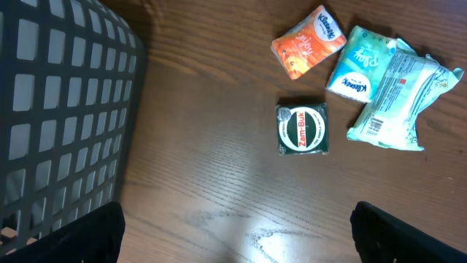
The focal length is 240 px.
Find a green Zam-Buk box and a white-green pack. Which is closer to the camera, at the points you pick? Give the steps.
Green Zam-Buk box: at (302, 120), depth ≈ 29.3 cm
White-green pack: at (417, 79), depth ≈ 25.2 cm
Compare the depths: 25.2 < 29.3
Closer to the camera: white-green pack
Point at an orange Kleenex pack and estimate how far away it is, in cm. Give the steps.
Location: (314, 40)
Edges: (280, 61), (337, 22)
Size in pixels = √((337 − 280)² + (61 − 22)²) = 69 px
True size ≈ 7.5 cm
Depth = focal length × true size ÷ size in pixels = 240 × 7.5 ÷ 69 = 26.1 cm
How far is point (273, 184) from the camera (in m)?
0.337
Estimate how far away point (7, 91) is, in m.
0.148
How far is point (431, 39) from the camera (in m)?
0.278
